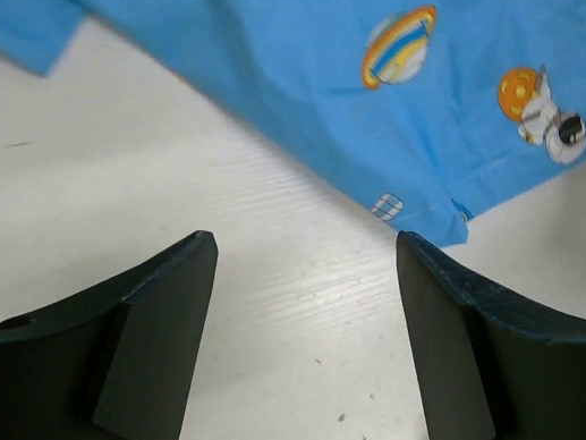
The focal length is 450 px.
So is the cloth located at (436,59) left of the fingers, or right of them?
Right

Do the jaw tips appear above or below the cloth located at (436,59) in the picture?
Below

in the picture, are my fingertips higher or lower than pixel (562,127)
Lower

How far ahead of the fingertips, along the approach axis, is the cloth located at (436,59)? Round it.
14 centimetres

